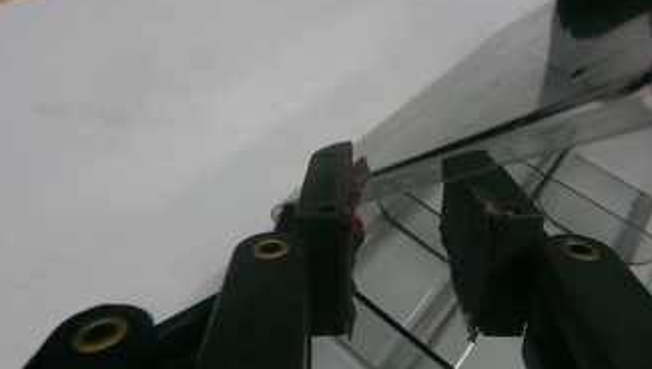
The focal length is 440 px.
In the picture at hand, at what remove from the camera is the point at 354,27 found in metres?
0.323

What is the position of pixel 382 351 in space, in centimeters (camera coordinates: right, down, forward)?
(2.2, 6.5, 17.0)

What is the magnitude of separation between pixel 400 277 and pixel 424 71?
0.161 metres

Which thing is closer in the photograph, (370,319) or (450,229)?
(450,229)

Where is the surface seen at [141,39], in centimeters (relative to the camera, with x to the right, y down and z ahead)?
(-12.3, -9.8, 29.5)

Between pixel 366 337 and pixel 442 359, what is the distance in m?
0.030

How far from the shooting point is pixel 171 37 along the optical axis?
29.8 cm

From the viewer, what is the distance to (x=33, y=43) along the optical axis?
28.3 centimetres

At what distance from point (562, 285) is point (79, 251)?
0.191m

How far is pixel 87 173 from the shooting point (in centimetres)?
21.9

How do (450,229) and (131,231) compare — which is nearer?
(450,229)

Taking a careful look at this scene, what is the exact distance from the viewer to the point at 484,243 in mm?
77

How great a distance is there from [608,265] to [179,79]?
0.255 metres

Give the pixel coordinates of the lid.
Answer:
(554, 77)

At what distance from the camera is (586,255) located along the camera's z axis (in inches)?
2.76

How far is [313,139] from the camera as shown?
244mm

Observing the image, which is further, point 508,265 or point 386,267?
point 386,267

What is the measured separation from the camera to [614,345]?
0.052m
